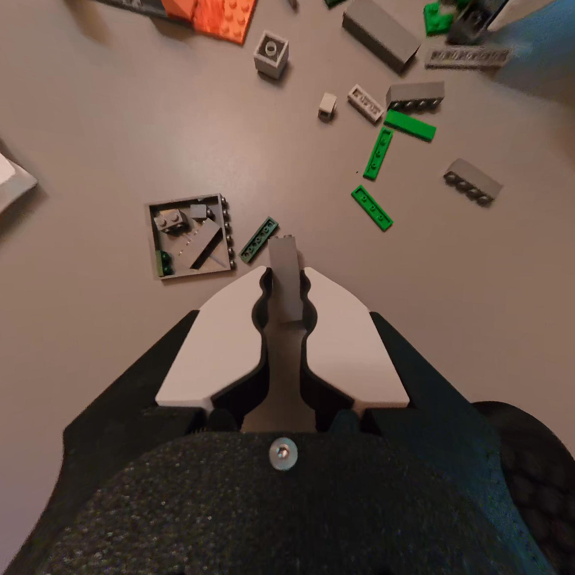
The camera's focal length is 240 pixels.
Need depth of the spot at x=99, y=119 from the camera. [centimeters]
15.8 cm

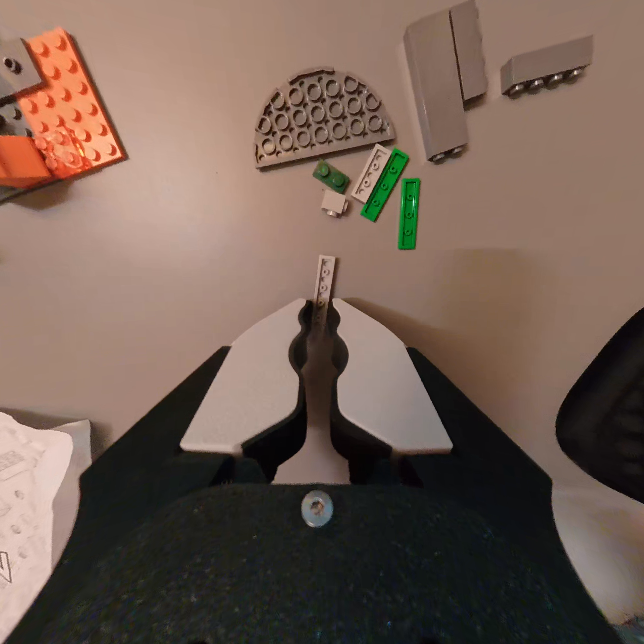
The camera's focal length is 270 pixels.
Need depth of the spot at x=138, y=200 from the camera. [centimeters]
13.1 cm

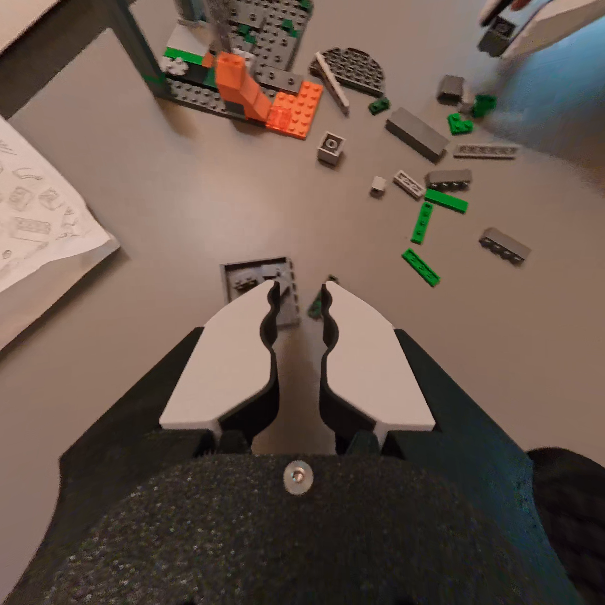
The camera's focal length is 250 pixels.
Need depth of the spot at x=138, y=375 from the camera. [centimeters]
17.2 cm

